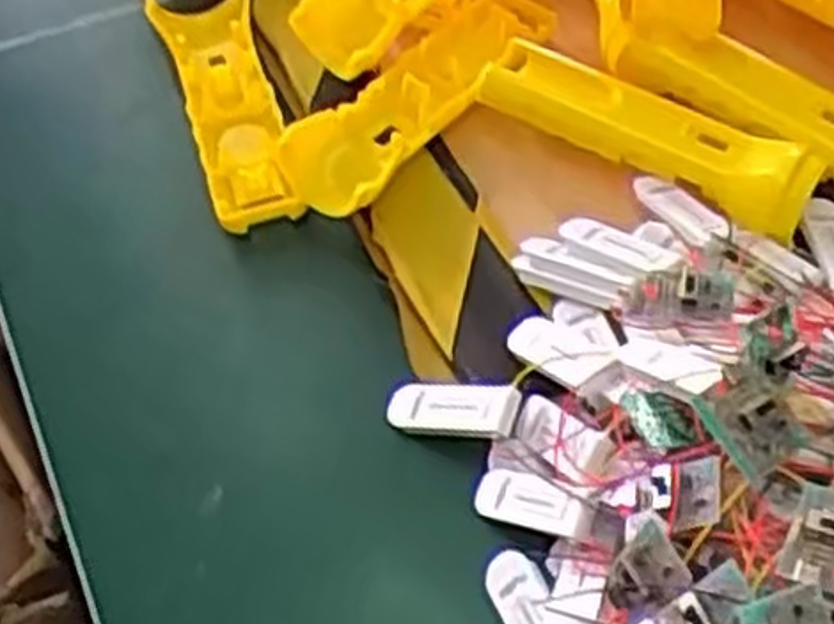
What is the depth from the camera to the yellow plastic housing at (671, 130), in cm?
60.3
